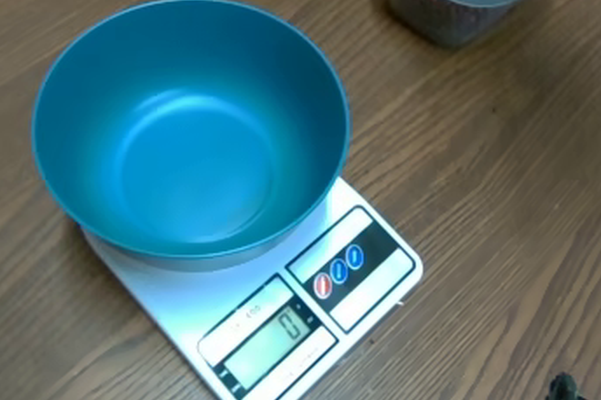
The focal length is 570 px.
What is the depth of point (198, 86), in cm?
37.3
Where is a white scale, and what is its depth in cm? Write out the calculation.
Location: (262, 320)
Opposite edges: (170, 338), (350, 189)
Span in the image = sqrt((350 - 170)^2 + (338 - 189)^2) = 234 px
Real span ≈ 15.0 cm
Depth = focal length * real span / span in the image = 570 * 15.0 / 234 = 36.5 cm
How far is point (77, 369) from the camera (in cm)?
33.8
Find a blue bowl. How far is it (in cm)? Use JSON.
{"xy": [193, 116], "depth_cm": 37.4}
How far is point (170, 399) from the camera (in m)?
0.333
